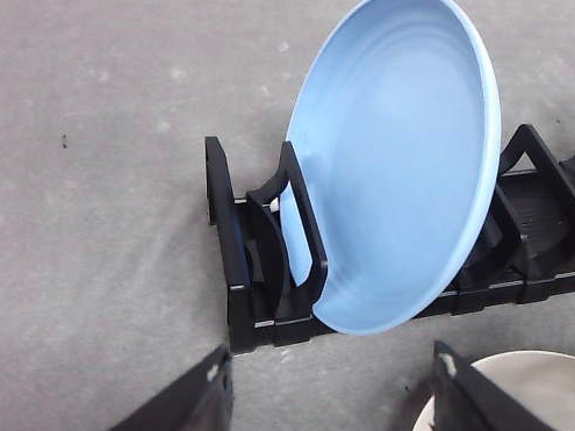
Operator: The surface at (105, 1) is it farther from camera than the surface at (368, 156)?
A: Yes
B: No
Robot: A
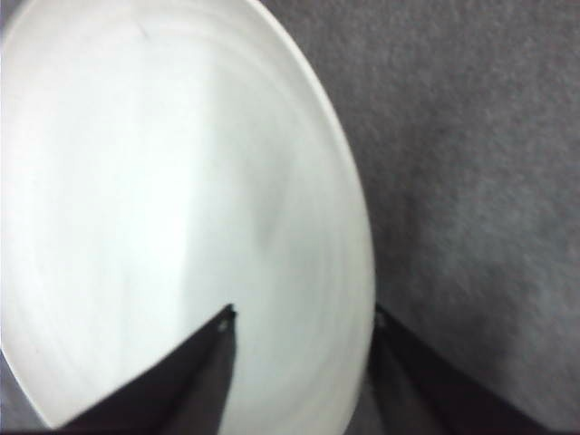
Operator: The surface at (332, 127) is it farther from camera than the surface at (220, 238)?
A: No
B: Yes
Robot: A
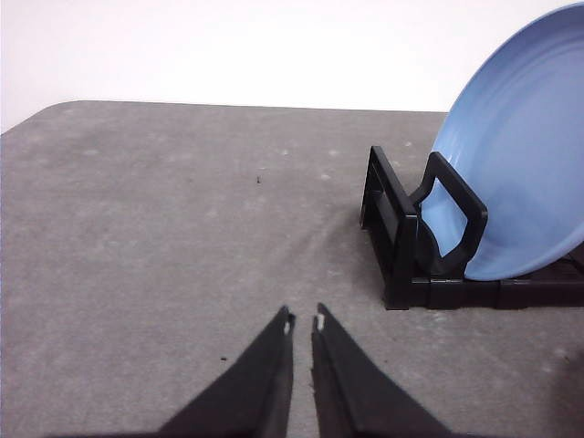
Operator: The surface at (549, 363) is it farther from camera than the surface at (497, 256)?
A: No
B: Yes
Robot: A
